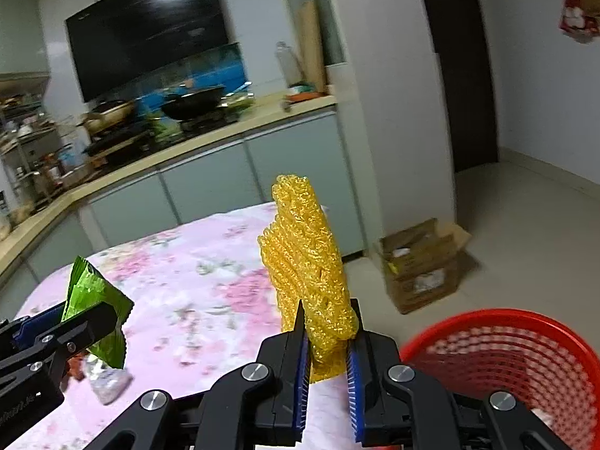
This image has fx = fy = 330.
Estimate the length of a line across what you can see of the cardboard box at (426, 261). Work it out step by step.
True size ≈ 29.6 cm
Endpoints: (413, 226), (441, 297)
Apparent size = √((441 - 413)² + (297 - 226)²) = 76 px
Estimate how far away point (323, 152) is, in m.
1.292
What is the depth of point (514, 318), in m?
0.273
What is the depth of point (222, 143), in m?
1.177
